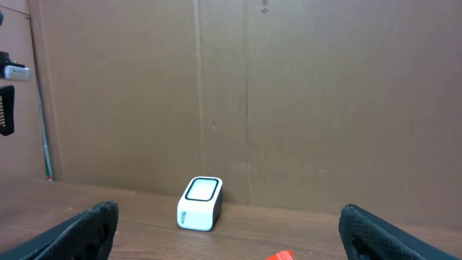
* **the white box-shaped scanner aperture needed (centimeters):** 10.5
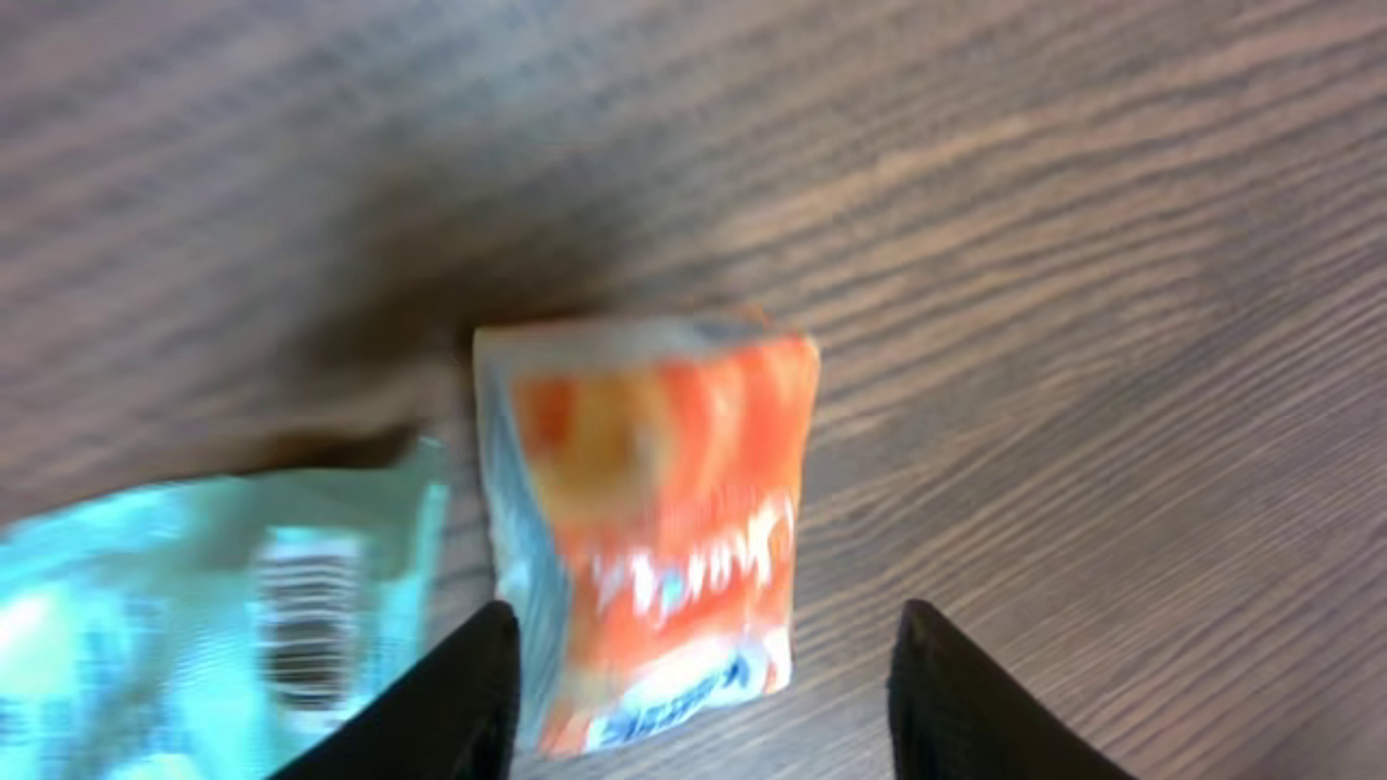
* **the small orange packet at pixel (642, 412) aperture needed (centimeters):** 5.5
